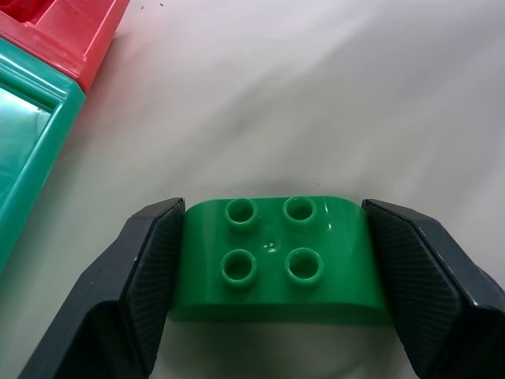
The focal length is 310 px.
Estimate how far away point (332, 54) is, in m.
0.163
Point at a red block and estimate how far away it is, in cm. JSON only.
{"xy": [55, 33], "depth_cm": 11.8}
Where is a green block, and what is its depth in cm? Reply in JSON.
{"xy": [289, 260], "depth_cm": 7.5}
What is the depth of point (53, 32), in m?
0.118
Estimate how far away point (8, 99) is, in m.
0.101
